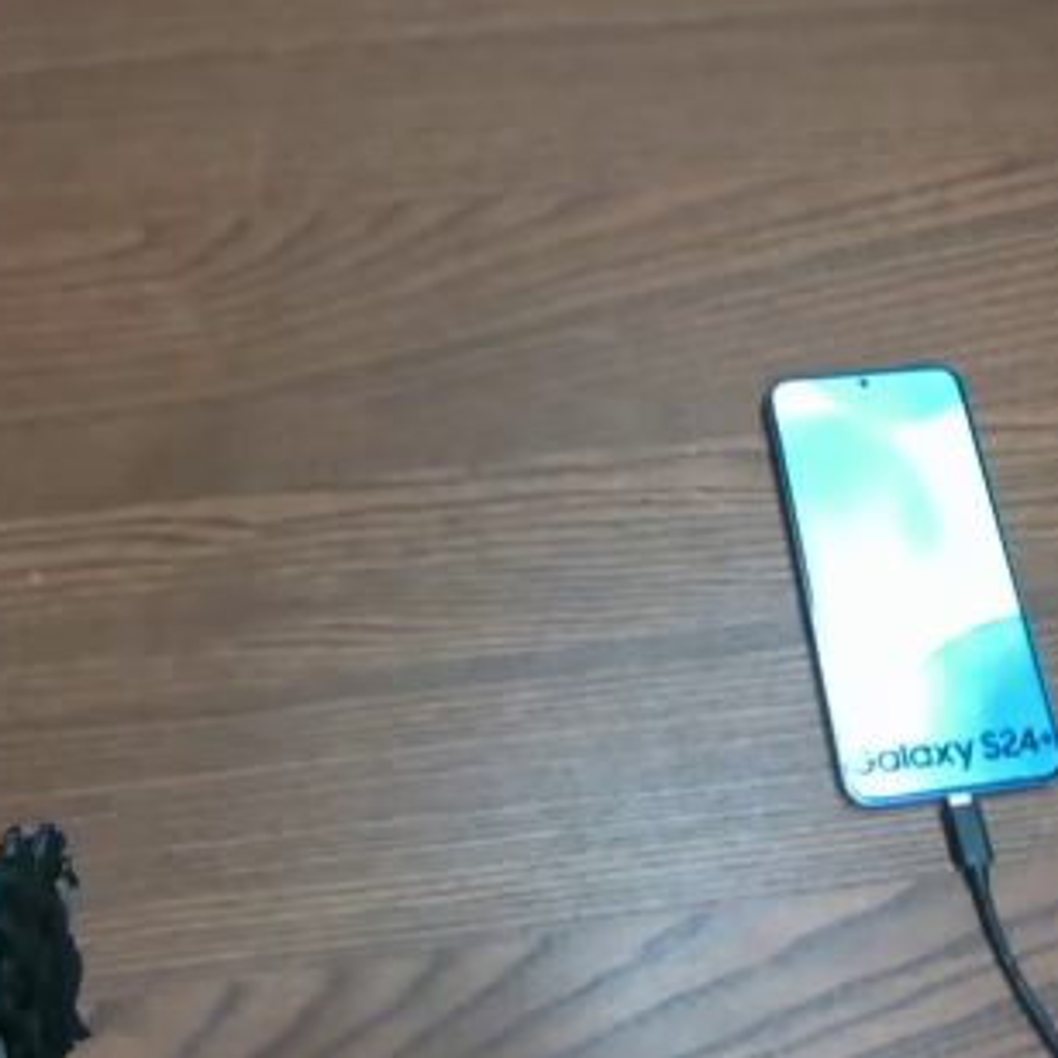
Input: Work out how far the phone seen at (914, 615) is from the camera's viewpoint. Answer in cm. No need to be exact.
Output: 39 cm
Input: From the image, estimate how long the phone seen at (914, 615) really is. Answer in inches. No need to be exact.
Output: 6 in
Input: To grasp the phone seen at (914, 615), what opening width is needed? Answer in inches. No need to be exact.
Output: 3 in
